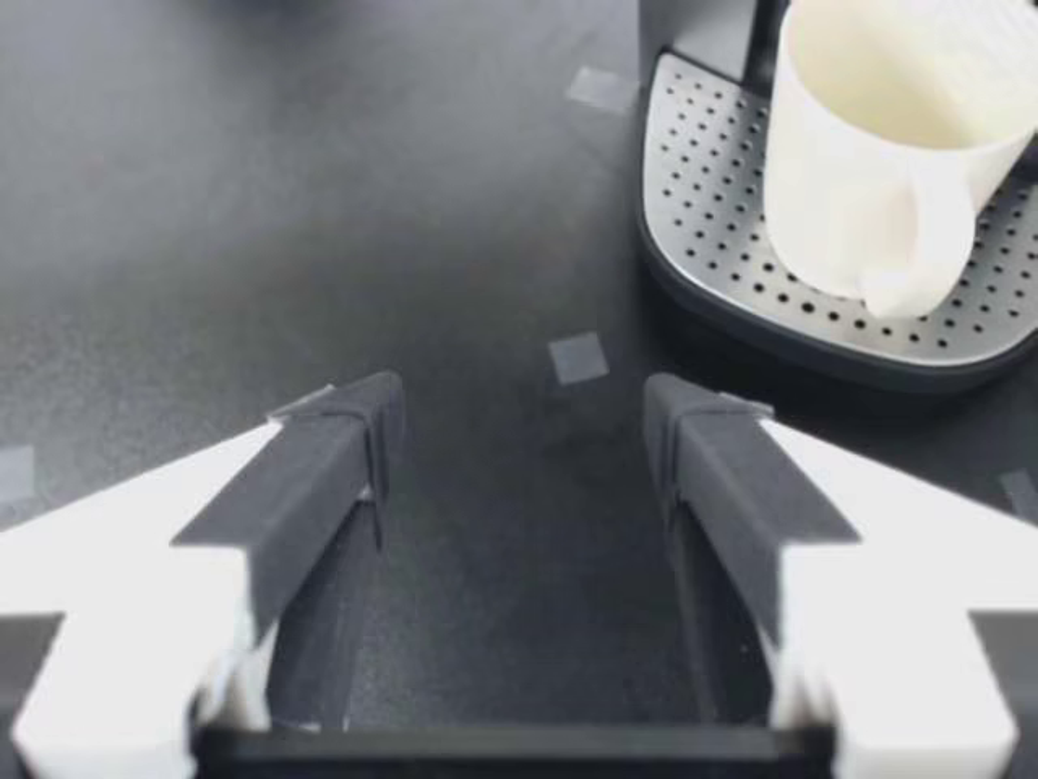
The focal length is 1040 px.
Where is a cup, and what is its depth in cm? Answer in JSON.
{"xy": [905, 98], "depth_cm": 35.0}
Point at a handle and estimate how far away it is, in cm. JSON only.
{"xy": [913, 291], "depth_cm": 30.8}
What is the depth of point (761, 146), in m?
0.39
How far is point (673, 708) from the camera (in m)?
0.33
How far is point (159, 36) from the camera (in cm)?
48.8
